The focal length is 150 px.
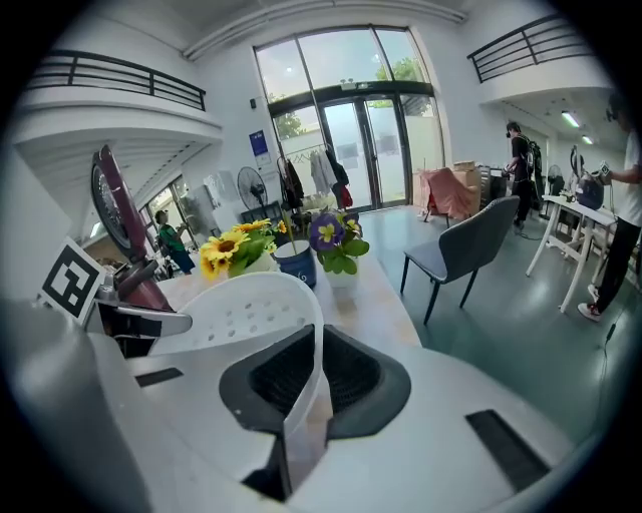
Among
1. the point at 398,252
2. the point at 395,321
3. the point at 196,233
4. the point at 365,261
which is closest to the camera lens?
the point at 395,321

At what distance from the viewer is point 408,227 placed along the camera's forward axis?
2156 millimetres

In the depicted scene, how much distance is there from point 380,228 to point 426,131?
257.4 centimetres

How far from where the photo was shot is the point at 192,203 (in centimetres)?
255.5

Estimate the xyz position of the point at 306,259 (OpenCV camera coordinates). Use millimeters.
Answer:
(-26, 9, 276)

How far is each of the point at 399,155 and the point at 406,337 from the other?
3631 mm

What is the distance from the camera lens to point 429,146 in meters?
2.469

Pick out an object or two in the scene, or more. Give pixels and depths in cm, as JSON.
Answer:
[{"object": "tray", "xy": [242, 312], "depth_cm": 15.9}]

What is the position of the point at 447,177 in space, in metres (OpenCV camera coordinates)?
(1.518, -0.913, 1.387)

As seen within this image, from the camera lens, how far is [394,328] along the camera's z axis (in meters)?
0.193

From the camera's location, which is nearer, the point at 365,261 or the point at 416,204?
the point at 365,261

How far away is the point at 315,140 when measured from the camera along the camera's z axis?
8.562ft

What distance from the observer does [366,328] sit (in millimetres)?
206

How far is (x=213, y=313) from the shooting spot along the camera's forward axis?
0.153m

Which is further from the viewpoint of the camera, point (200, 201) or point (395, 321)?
point (200, 201)

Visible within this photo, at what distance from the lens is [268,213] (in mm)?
2936

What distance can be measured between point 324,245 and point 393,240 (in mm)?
1992

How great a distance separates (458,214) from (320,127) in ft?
9.364
